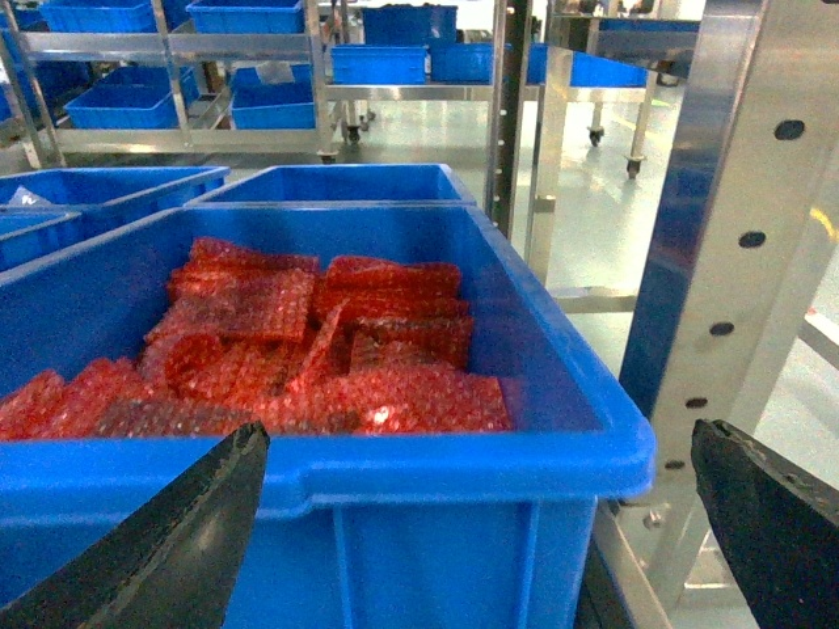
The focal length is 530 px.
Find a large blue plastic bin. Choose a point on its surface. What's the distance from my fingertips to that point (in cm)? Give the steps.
Where the fingertips would meet: pixel (474, 445), depth ≈ 10.1 cm
Large blue plastic bin: pixel (345, 184), depth ≈ 102.9 cm
Forward = object depth − fingertip depth = 102.9 − 10.1 = 92.8 cm
Right of the fingertips ≈ -16.8 cm
Down from the fingertips ≈ -30.0 cm
Total distance = √(forward² + right² + down²) = √(92.8² + (-16.8)² + (-30.0)²) = 99.0 cm
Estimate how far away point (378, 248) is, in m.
0.608
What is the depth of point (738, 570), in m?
0.088
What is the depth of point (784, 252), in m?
0.253
